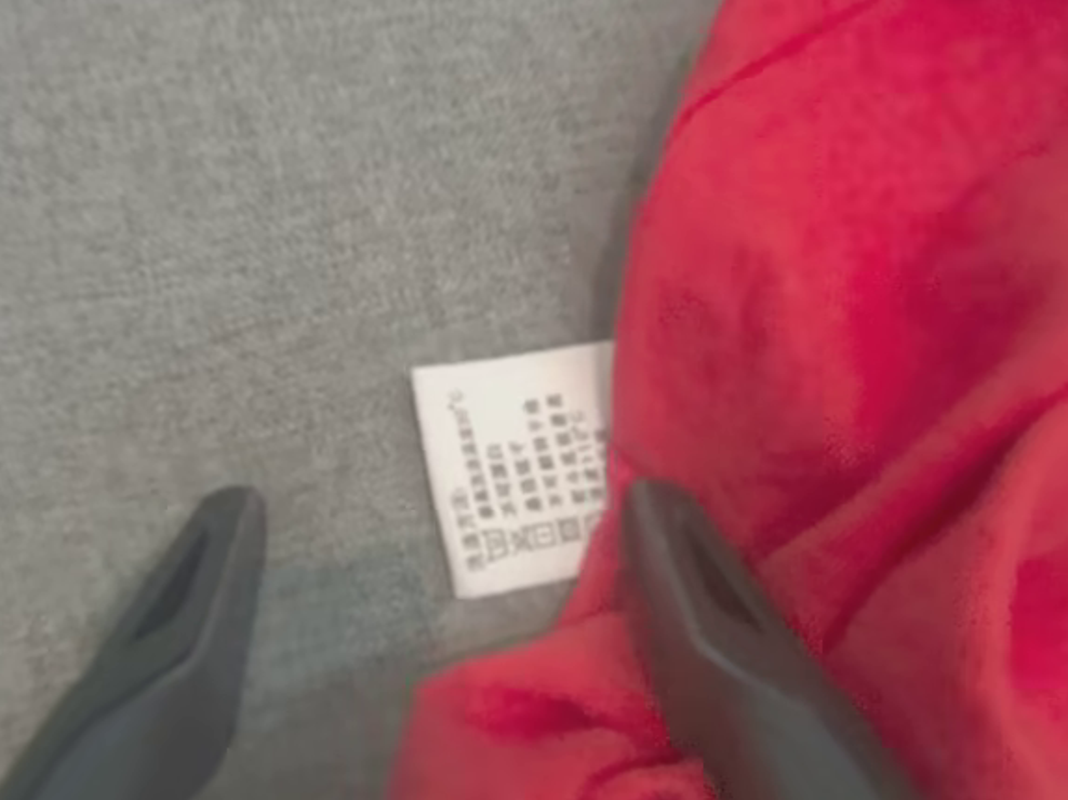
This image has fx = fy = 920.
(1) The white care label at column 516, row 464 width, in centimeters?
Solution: 2.1cm
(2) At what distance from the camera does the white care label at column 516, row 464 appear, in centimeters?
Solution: 10.2cm
